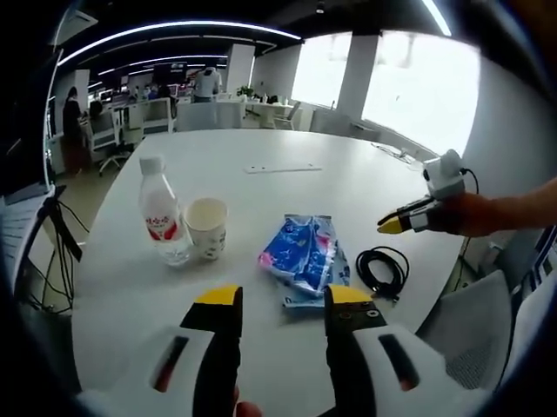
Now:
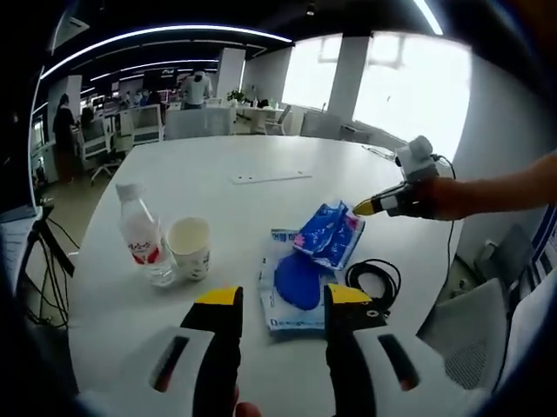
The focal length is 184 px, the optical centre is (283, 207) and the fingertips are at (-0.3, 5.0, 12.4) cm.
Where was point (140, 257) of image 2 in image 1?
[157, 233]
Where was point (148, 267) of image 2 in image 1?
[163, 244]
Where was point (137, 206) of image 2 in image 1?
[159, 181]
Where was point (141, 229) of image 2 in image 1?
[160, 204]
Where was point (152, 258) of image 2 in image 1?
[169, 234]
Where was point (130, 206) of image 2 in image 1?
[152, 180]
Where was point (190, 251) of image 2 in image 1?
[208, 227]
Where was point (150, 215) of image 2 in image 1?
[171, 191]
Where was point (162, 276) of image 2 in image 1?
[176, 255]
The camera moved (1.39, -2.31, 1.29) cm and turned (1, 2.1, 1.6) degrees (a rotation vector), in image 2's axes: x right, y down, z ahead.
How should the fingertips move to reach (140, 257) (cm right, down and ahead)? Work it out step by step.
Same point in image 1: (157, 233)
Lens distortion: too large to triangulate
Depth ≈ 17.5 cm
Right of the camera ≈ -18.3 cm
Down from the camera ≈ 6.4 cm
From the fingertips = (right, down, depth) - fingertips = (-18.3, 6.4, 17.5) - (-0.3, 5.0, 12.4) = (-18.0, 1.4, 5.1) cm
Would closing now pinch that exact spot? no
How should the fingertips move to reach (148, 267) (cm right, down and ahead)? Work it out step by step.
Same point in image 1: (163, 244)
Lens distortion: too large to triangulate
Depth ≈ 19.0 cm
Right of the camera ≈ -18.4 cm
Down from the camera ≈ 8.1 cm
From the fingertips = (right, down, depth) - fingertips = (-18.4, 8.1, 19.0) - (-0.3, 5.0, 12.4) = (-18.1, 3.1, 6.6) cm
Would closing now pinch that exact spot? no
